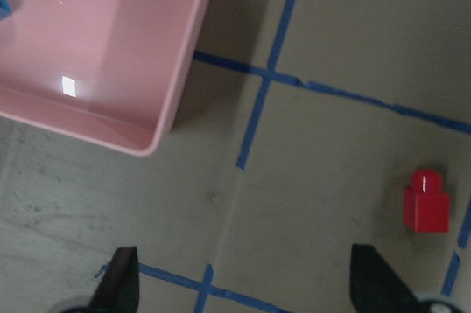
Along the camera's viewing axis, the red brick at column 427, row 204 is 384 mm out.
